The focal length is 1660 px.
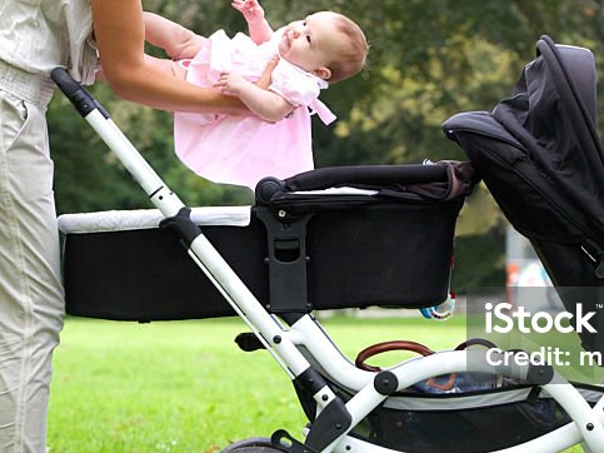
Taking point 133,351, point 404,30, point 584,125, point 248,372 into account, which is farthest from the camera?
point 404,30

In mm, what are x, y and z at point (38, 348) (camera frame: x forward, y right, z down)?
(4612, -727, 336)

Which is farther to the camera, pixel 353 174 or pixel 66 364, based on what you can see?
pixel 66 364

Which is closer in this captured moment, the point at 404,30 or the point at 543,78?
the point at 543,78

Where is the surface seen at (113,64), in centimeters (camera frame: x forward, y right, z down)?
(457, -52, -44)

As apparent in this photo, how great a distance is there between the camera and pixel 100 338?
18319 millimetres

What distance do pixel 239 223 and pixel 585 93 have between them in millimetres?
987

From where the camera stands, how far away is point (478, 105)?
2482cm

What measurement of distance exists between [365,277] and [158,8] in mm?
18253

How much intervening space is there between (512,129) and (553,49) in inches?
9.1

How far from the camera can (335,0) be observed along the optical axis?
21.3m

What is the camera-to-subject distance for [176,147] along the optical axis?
4.83 m

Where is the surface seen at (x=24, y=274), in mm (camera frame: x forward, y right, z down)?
(4576, -760, 131)

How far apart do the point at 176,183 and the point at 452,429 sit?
28.3 metres

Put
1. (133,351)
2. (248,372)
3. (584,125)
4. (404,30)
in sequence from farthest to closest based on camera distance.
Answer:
(404,30) → (133,351) → (248,372) → (584,125)

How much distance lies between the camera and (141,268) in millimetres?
4583

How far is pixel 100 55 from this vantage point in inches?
181

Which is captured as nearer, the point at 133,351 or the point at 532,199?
the point at 532,199

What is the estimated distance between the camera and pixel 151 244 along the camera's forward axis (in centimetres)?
458

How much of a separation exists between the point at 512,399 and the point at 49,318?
1.29 meters

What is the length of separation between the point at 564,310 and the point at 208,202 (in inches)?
1169

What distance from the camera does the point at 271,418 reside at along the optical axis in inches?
343

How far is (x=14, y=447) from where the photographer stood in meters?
4.59
